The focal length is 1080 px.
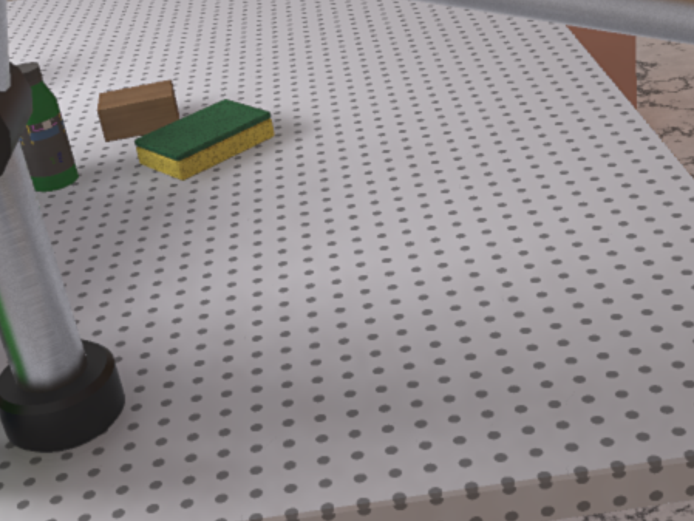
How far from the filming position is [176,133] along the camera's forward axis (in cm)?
96.4

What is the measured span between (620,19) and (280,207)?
484 mm

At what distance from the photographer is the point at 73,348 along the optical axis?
24.37 inches

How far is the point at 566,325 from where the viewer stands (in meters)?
0.666

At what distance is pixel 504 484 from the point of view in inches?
21.78

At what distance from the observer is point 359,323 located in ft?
2.294

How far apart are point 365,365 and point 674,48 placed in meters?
2.301

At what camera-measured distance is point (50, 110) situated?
92.6 centimetres

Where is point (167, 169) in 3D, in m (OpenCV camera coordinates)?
(-0.158, -0.080, 0.941)

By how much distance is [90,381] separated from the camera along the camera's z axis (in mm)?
622

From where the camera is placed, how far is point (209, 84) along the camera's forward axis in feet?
3.746

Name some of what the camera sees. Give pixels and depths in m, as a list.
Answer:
- sponge (204, 138): 0.945 m
- block (136, 110): 1.027 m

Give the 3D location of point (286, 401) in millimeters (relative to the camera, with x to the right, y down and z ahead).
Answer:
(-36, 83, 638)
